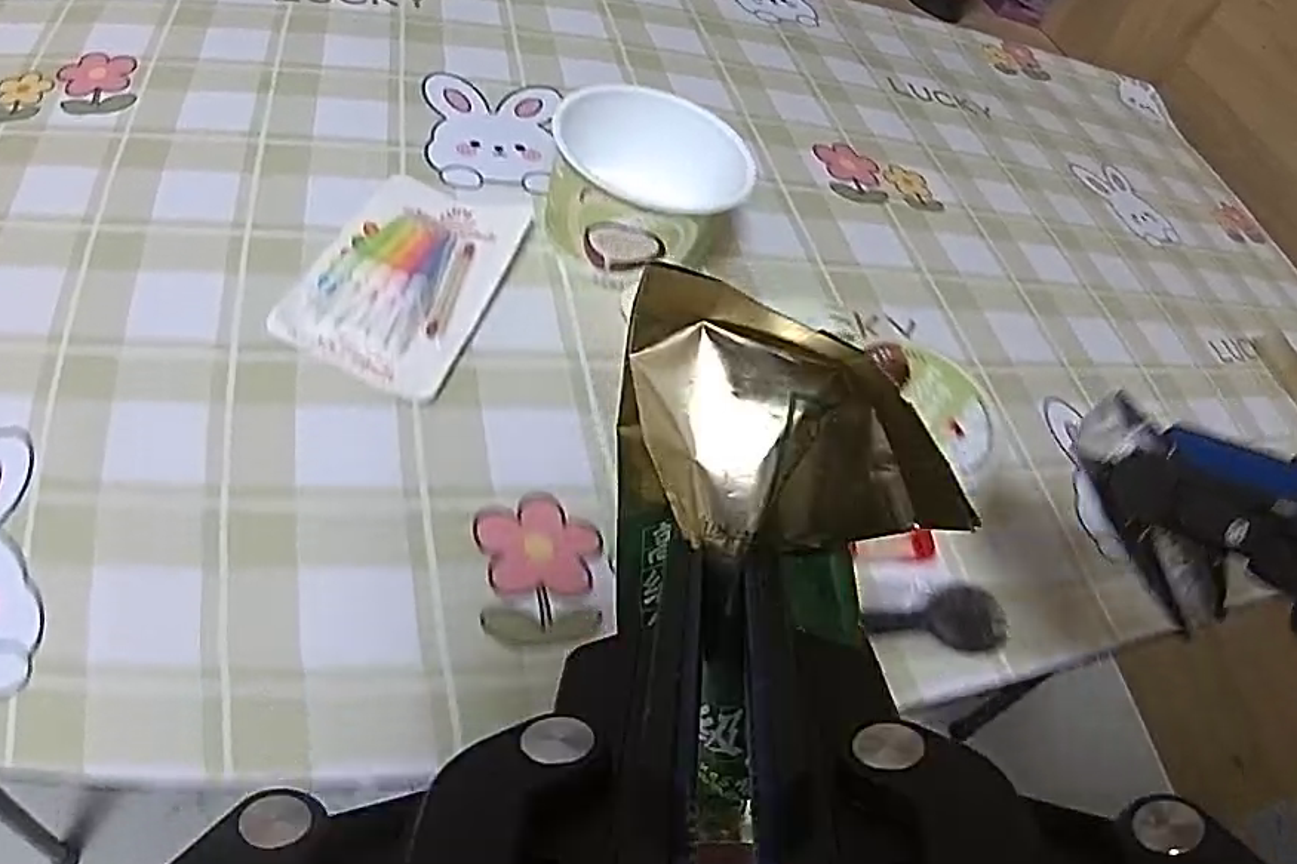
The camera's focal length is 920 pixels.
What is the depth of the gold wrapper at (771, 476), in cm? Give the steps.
Physical size ~ 3.2 cm
Edges: (732, 555), (838, 341)
Apparent size = sqrt((838 - 732)**2 + (555 - 341)**2) = 239 px
Depth = focal length * physical size / apparent size = 920 * 3.2 / 239 = 12.3 cm
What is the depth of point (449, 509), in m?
0.282
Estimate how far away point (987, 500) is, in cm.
37.0
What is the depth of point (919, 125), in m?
0.597
